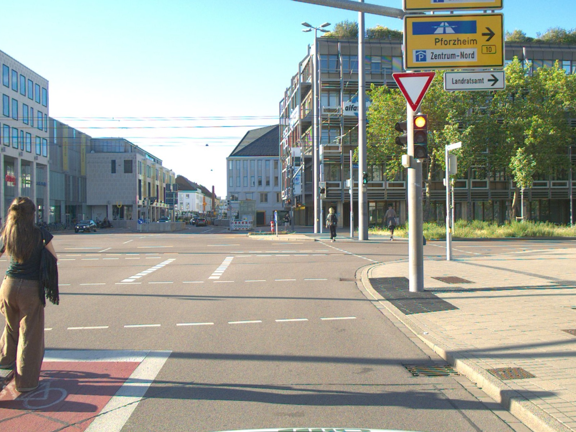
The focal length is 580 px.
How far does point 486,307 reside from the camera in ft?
29.5

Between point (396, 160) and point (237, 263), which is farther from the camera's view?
point (396, 160)

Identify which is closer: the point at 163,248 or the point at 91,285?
the point at 91,285

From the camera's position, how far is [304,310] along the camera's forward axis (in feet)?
29.8

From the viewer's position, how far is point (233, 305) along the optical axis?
31.7ft

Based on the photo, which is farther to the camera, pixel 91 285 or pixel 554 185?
pixel 554 185

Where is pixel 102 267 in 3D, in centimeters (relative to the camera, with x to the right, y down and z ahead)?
(-527, 139, 1654)

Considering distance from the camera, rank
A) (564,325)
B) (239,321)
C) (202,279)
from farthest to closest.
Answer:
(202,279) > (239,321) > (564,325)

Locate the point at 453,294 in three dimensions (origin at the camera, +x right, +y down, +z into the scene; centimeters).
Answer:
(303, 137, 1065)

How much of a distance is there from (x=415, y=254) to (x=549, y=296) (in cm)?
1116

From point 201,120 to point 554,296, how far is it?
1056 inches

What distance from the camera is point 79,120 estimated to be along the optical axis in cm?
3318

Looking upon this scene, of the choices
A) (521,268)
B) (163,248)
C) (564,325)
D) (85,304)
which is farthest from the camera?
(163,248)

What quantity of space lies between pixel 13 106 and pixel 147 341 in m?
76.4

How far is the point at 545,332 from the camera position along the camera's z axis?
23.2 feet

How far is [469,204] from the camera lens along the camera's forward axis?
2839 inches

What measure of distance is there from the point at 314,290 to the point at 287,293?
0.72m

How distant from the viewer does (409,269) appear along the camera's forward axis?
50.2 feet

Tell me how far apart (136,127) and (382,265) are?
24223 mm

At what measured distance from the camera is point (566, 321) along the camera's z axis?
7682 millimetres

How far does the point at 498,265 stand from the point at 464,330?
30.1 ft

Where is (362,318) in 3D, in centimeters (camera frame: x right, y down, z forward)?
(110, 143, 851)

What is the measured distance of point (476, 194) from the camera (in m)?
68.5
